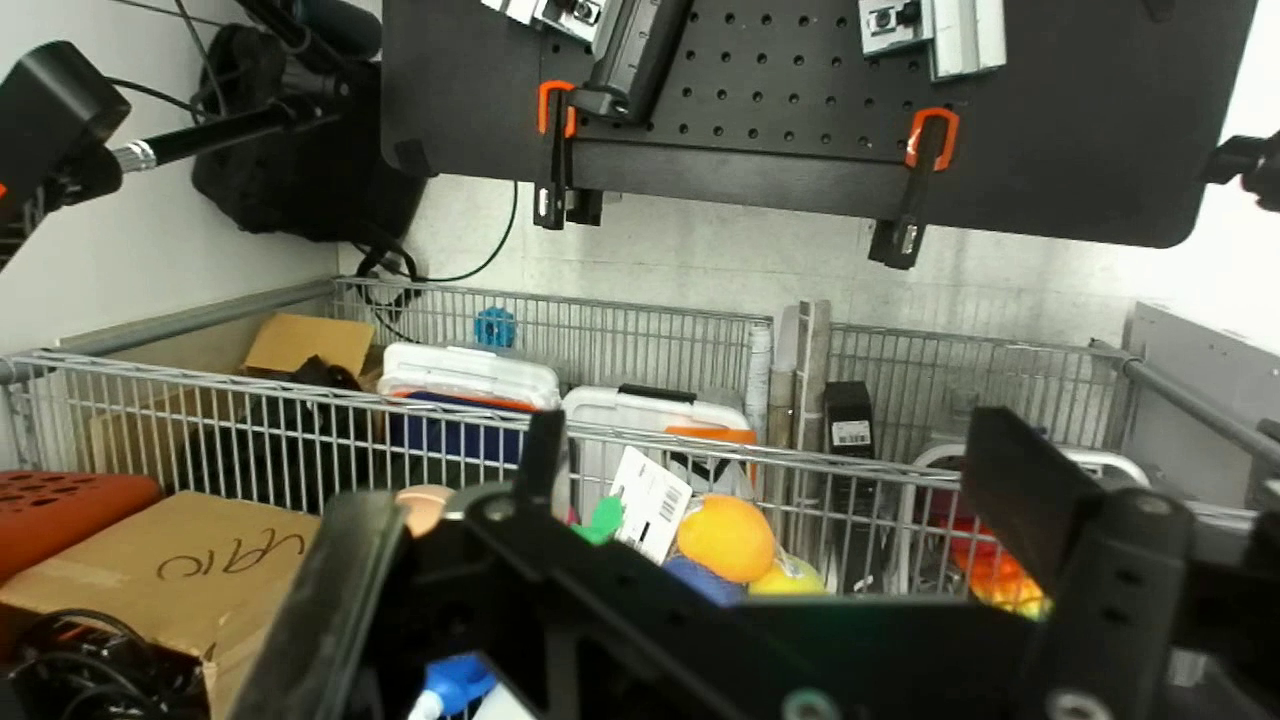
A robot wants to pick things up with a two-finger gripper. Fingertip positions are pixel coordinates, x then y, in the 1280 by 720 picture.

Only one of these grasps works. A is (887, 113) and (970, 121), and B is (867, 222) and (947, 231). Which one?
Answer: B

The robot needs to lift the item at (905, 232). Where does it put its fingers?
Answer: [[888, 183], [942, 190]]

